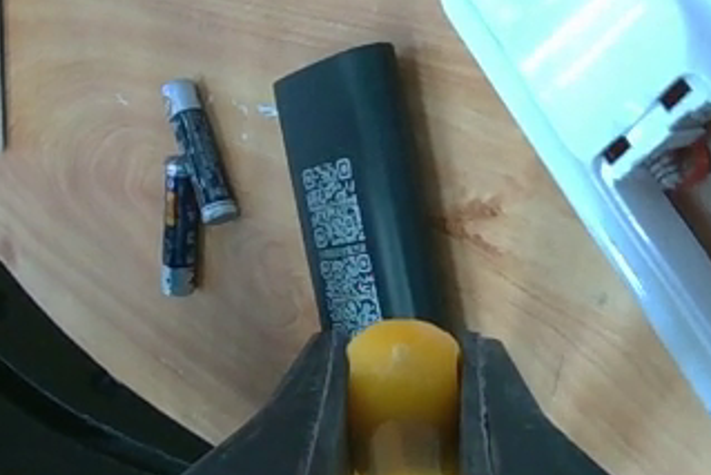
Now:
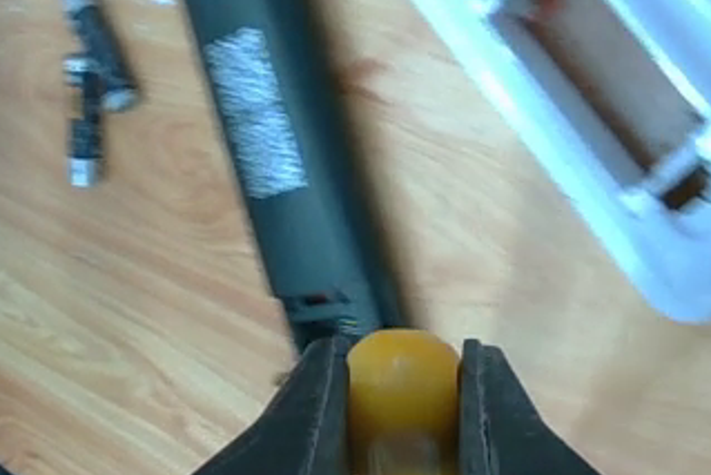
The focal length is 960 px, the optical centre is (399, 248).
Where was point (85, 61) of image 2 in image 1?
[182, 166]
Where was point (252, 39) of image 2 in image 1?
[343, 167]
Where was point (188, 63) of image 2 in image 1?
[286, 179]
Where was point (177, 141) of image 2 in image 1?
[271, 261]
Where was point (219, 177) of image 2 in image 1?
[309, 304]
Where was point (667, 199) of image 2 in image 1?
out of view
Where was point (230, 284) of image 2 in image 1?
hidden
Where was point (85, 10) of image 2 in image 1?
[187, 112]
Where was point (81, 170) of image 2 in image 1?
[170, 279]
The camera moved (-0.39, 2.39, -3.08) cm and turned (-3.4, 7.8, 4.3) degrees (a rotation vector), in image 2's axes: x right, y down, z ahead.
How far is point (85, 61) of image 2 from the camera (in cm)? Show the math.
In image 1: (182, 166)
Lens distortion: small
With the camera's turn undone = (182, 166) rotated by (3.4, -7.8, -4.3) degrees = (29, 126)
Disparity in y = 126 - 61 = 65 px
Pixels from centre = 126 - 248 = -122 px
Depth = (focal length × move down - pixels from centre × move ahead) / disparity = (960 × 2.39 - (-122) × (-3.08)) / 65 = (2294.4 - 375.76) / 65 = 1918.64 / 65 = 29.5 cm
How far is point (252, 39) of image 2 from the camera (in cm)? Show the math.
In image 1: (343, 167)
Lens distortion: small
With the camera's turn undone = (343, 167) rotated by (3.4, -7.8, -4.3) degrees = (201, 117)
Disparity in y = 117 - 39 = 78 px
Pixels from centre = 117 - 248 = -131 px
Depth = (focal length × move down - pixels from centre × move ahead) / disparity = (960 × 2.39 - (-131) × (-3.08)) / 78 = (2294.4 - 403.48) / 78 = 1890.92 / 78 = 24.2 cm
